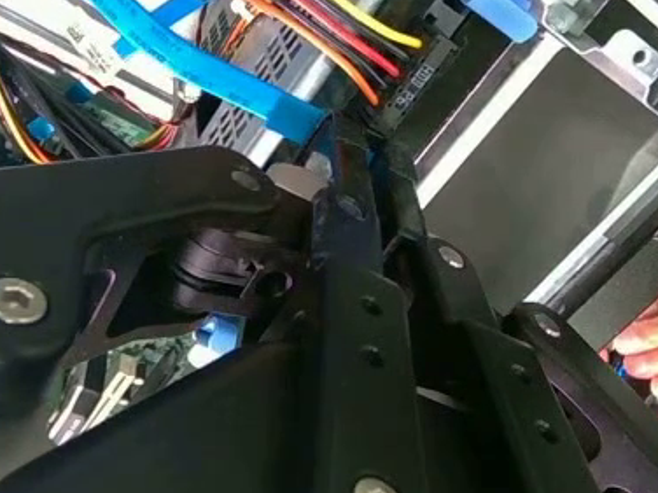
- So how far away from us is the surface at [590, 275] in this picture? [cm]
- Roughly 18.0 centimetres.
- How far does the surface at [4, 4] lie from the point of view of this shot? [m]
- Roughly 0.272 metres.
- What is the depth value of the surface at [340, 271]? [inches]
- Roughly 3.9 inches.
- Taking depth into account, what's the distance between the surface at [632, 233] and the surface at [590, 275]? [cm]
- Roughly 1.5 centimetres.
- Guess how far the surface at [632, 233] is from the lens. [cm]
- Roughly 17.5 centimetres.
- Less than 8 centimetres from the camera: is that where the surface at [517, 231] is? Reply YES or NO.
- NO.
